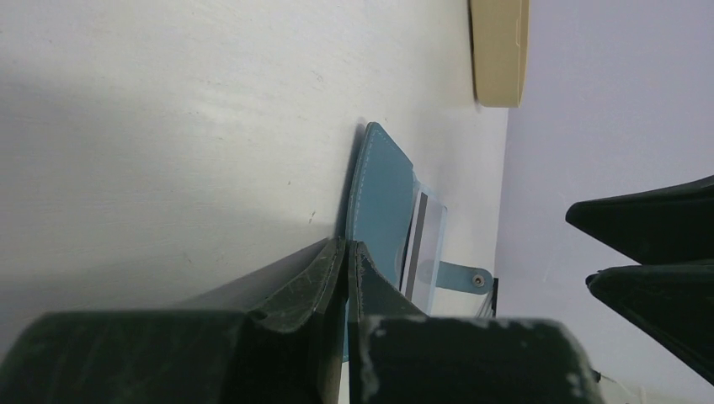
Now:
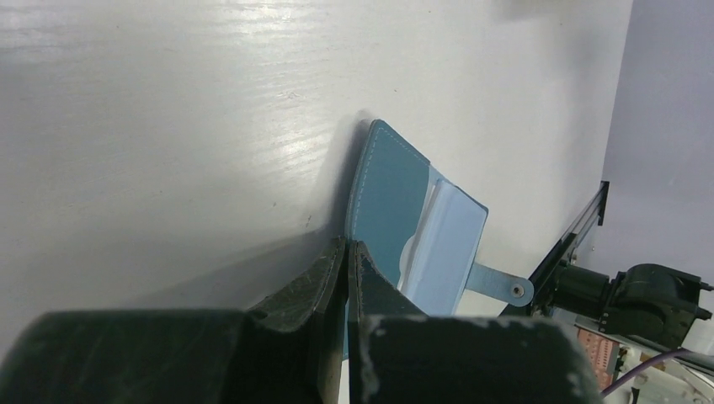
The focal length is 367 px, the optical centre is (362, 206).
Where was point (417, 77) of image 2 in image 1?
[397, 115]
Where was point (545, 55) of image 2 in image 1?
[466, 144]
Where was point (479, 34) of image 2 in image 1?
[434, 102]
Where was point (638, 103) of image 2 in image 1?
[516, 209]
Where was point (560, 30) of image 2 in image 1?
[474, 129]
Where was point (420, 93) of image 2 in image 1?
[399, 131]
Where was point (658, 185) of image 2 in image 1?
[537, 280]
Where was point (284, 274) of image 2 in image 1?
[281, 273]
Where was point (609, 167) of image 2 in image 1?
[498, 263]
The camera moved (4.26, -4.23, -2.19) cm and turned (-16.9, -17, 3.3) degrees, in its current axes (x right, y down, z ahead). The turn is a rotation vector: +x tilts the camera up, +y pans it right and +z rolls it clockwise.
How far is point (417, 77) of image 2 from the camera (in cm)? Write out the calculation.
Same point in image 1: (397, 115)
Lens distortion: small
With the camera's turn undone = (397, 115) rotated by (16.9, 17, -3.3) degrees = (518, -33)
Shift in y = -33 - 77 = -110 px
Pixels from centre = -33 - 206 = -239 px
Depth = (focal length * move down - pixels from centre * move ahead) / shift = (367 * (-4.23) - (-239) * (-2.19)) / (-110) = (-1552.41 - 523.41) / (-110) = -2075.82 / (-110) = 18.9 cm
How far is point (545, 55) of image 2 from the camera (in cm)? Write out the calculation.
Same point in image 1: (466, 144)
Lens distortion: small
With the camera's turn undone = (466, 144) rotated by (16.9, 17, -3.3) degrees = (612, -10)
Shift in x = 612 - 545 = 67 px
Pixels from centre = 612 - 362 = 250 px
Depth = (focal length * move right - pixels from centre * move ahead) / shift = (367 * 4.26 - 250 * (-2.19)) / 67 = (1563.42 - (-547.5)) / 67 = 2110.92 / 67 = 31.5 cm
